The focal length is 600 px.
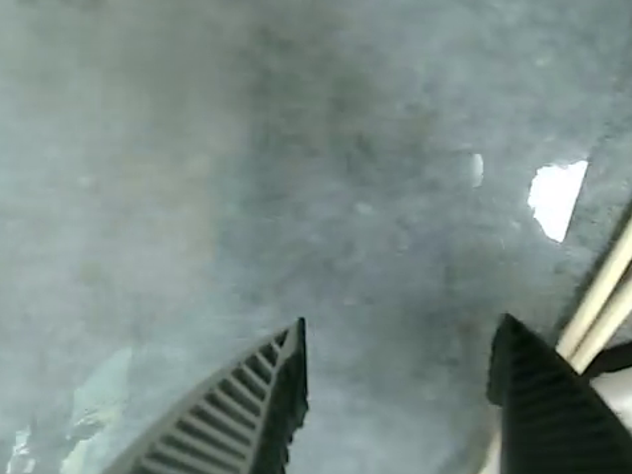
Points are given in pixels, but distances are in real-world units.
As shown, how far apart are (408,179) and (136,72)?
96 mm

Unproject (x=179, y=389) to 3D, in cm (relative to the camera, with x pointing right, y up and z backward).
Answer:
(-5.2, -5.9, -23.5)

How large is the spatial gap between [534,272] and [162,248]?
0.427 ft

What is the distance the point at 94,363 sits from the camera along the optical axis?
0.24 meters

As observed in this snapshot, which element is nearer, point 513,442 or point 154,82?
point 513,442

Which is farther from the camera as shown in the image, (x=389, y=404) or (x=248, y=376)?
(x=389, y=404)

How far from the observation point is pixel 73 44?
0.20 m

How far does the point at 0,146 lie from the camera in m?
0.22

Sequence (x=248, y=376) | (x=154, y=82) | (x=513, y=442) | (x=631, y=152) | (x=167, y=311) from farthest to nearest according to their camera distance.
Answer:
(x=167, y=311)
(x=154, y=82)
(x=631, y=152)
(x=248, y=376)
(x=513, y=442)

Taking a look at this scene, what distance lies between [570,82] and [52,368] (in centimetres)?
21.5

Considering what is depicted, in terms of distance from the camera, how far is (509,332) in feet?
0.39

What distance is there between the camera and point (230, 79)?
0.648 ft

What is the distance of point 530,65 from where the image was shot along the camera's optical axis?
18.0cm

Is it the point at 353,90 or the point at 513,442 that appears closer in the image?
the point at 513,442

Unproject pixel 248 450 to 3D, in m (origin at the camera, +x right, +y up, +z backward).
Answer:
(-0.010, -0.032, -0.092)

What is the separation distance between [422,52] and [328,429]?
0.462 ft

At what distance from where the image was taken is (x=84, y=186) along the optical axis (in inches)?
8.58

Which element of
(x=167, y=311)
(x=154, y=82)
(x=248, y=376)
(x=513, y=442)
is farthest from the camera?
(x=167, y=311)

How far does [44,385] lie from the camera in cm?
24.6

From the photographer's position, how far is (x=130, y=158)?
0.695 ft

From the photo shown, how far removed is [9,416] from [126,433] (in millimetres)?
50

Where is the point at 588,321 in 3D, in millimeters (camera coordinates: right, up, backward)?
(90, -28, -194)

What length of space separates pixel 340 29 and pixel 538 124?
0.224 feet
